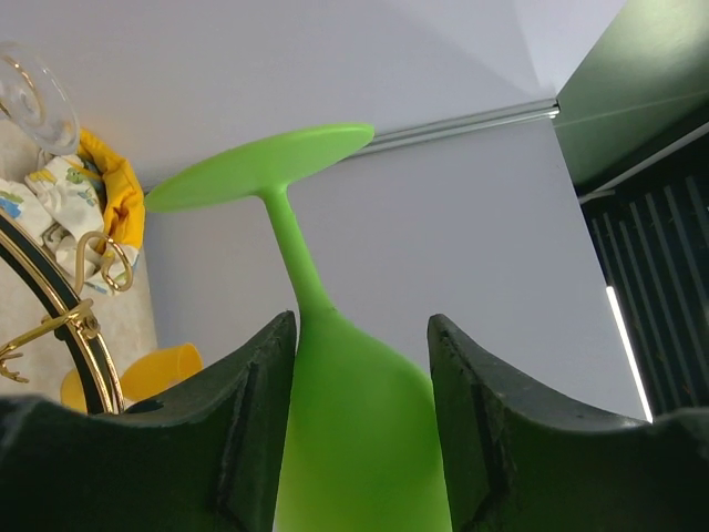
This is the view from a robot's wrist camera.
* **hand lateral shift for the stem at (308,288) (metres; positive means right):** -0.017
